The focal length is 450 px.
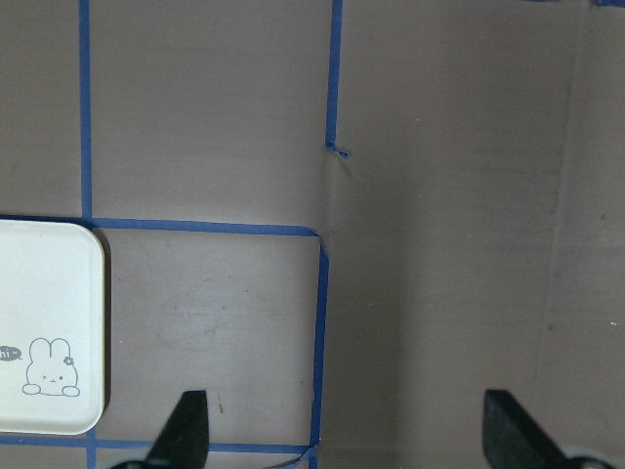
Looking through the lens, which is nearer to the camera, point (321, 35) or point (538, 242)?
point (321, 35)

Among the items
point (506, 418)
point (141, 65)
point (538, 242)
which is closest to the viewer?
point (506, 418)

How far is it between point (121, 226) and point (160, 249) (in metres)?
0.04

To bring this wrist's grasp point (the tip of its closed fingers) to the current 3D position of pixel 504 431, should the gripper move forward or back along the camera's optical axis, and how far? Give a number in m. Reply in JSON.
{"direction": "back", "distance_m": 0.030}

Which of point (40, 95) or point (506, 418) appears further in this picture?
point (40, 95)

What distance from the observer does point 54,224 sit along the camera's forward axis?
17.76 inches

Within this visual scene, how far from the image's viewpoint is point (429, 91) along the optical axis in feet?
1.47

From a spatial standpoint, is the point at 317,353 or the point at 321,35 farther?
the point at 317,353

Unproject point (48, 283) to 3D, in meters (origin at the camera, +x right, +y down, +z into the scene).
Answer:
(-0.272, 0.048, 0.461)

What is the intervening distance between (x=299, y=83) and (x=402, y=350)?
29.5 cm

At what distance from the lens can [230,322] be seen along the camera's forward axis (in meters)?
0.47

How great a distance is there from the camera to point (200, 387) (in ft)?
1.58

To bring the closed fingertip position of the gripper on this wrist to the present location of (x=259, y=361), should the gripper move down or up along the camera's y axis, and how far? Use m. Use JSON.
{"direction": "down", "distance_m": 0.075}

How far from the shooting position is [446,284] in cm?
47.5

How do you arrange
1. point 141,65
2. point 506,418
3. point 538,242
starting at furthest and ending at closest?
point 538,242
point 141,65
point 506,418

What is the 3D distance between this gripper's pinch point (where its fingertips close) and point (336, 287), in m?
0.31

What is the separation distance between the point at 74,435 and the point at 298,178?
36.6 cm

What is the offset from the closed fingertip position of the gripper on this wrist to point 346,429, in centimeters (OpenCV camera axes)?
(2.2, 15.3, 33.3)

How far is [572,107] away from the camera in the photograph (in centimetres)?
45.6

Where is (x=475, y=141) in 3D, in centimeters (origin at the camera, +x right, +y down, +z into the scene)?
(16.1, -9.6, 45.7)

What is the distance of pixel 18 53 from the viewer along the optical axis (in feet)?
1.42

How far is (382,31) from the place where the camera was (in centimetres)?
44.0

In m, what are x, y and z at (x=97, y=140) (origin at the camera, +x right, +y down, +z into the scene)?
(-0.214, -0.095, 0.446)

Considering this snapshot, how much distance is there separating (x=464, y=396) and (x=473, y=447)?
0.06 metres

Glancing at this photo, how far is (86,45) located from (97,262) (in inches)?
8.31

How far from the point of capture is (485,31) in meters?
0.44

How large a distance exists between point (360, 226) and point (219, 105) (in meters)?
0.18
